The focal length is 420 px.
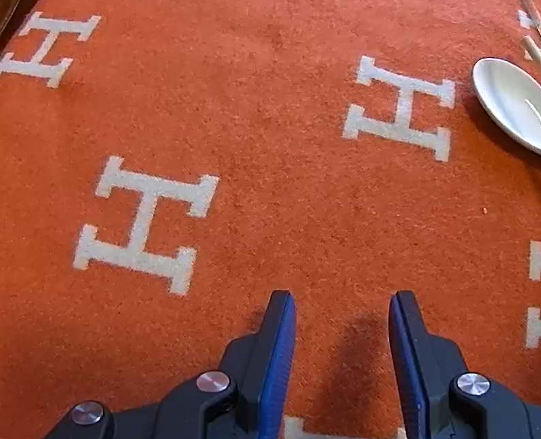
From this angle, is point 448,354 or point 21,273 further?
point 21,273

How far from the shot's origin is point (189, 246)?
147 mm

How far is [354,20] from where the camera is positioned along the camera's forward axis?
0.599 feet

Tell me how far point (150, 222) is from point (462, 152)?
0.128 metres

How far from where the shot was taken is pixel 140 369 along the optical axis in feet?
0.435

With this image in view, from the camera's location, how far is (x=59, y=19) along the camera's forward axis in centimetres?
17.8

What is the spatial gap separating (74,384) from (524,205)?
19.1 cm

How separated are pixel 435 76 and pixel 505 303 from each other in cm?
10.6

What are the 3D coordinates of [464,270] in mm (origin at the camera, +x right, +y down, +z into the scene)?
(73, 20, 146)

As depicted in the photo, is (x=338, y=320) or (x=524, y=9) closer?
(x=338, y=320)

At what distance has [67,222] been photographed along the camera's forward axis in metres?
0.147

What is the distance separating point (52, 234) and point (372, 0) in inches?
7.19

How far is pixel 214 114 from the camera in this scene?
0.163 meters

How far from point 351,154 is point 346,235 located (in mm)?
33

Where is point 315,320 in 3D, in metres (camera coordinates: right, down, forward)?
(0.015, 0.035, 0.140)

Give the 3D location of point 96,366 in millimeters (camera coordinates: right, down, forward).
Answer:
(-62, 51, 132)

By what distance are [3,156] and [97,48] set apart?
0.213 ft

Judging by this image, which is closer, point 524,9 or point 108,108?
point 108,108

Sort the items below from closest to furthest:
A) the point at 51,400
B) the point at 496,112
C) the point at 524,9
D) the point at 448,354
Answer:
the point at 448,354, the point at 51,400, the point at 496,112, the point at 524,9

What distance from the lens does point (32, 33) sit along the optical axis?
0.574 ft

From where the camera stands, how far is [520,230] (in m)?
0.152

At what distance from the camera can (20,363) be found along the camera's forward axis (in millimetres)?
130

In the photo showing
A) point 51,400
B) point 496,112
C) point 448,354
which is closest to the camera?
point 448,354
